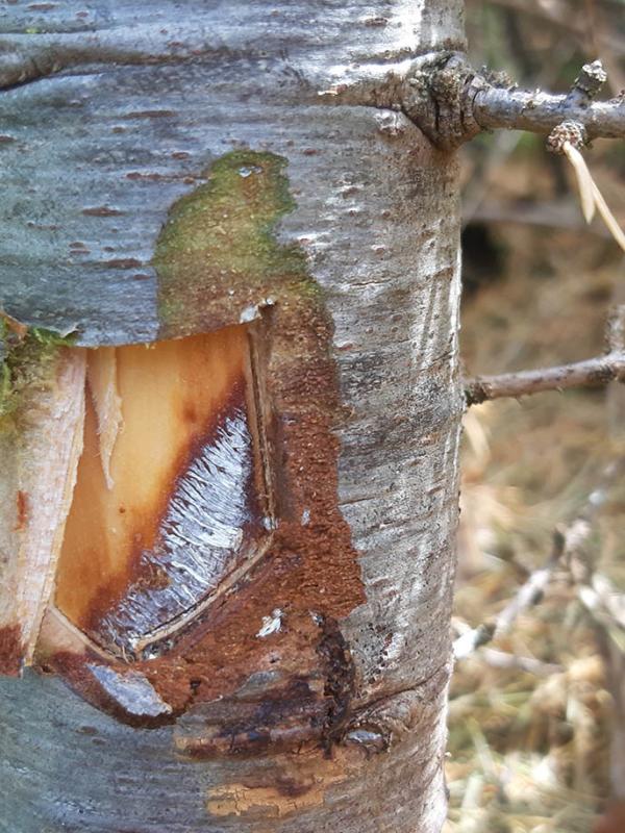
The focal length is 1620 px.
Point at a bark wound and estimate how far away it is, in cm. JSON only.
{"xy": [270, 484], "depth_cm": 35.2}
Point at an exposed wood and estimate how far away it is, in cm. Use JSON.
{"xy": [159, 485], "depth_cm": 35.4}
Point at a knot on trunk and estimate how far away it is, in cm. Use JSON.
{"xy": [443, 99], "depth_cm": 34.1}
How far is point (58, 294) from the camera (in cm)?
33.6
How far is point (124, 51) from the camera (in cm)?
31.9
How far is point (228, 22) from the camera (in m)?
0.319
